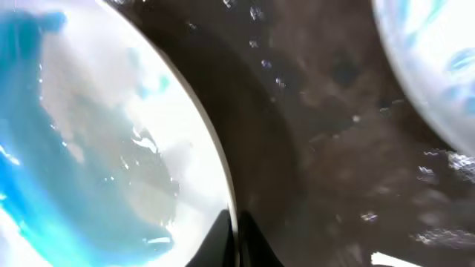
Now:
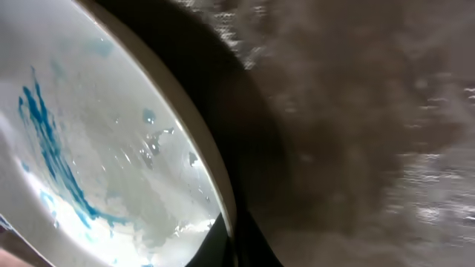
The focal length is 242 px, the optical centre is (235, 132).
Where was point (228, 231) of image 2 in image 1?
on the gripper
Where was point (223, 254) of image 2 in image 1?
on the gripper
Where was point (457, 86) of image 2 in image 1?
out of view
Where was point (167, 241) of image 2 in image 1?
out of view
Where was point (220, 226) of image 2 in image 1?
on the gripper
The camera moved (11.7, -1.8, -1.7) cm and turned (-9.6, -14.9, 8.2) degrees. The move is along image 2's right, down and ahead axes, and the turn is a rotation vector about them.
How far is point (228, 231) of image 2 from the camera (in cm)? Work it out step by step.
In image 1: it moves with the camera, so can't triangulate
Estimated depth ≈ 7.4 cm
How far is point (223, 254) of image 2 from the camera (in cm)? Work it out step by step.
In image 1: it moves with the camera, so can't triangulate
Estimated depth ≈ 6.2 cm
